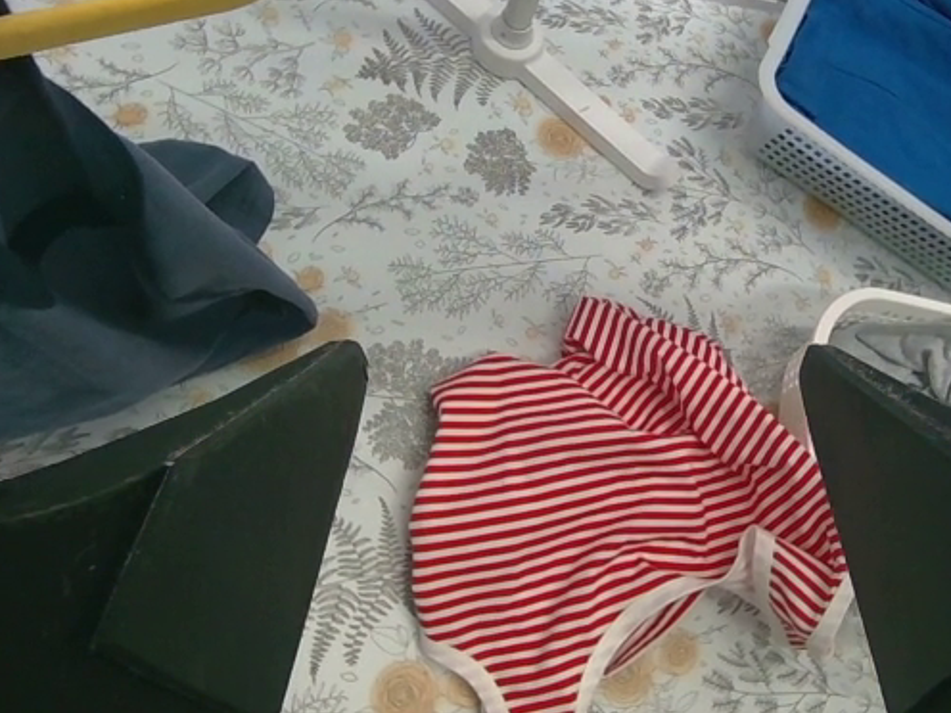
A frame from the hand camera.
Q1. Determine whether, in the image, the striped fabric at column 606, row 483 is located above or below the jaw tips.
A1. The striped fabric at column 606, row 483 appears below the jaw tips in the image.

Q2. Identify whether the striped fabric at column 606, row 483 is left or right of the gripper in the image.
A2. It's right for the striped fabric at column 606, row 483.

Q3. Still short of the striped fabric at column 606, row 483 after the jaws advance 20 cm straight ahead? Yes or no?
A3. No.

